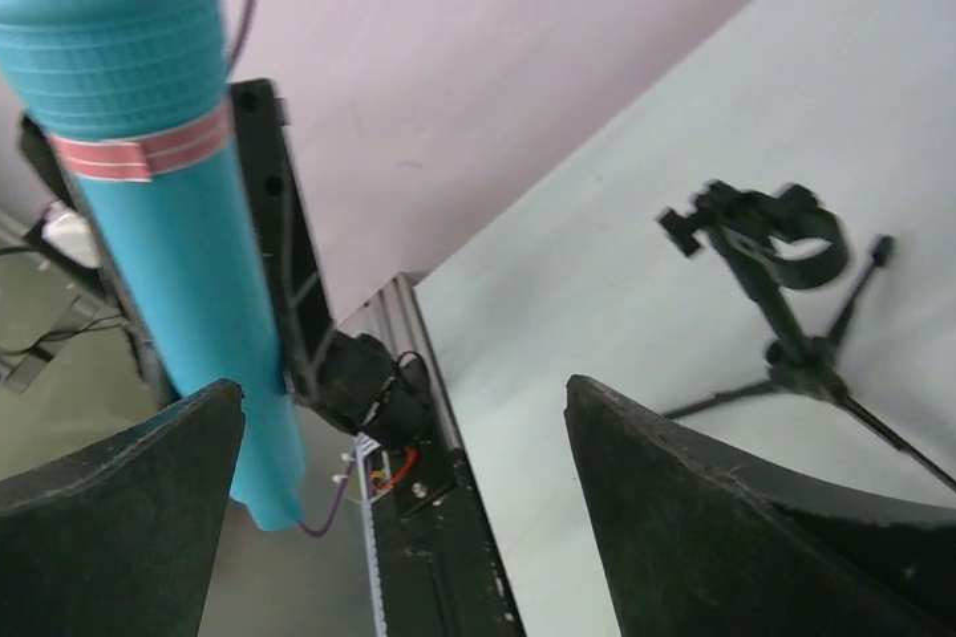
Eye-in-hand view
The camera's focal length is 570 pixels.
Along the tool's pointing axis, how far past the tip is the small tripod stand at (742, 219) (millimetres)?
111

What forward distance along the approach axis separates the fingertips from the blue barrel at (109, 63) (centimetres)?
1.6

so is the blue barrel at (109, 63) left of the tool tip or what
yes

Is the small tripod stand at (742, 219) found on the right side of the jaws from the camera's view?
yes

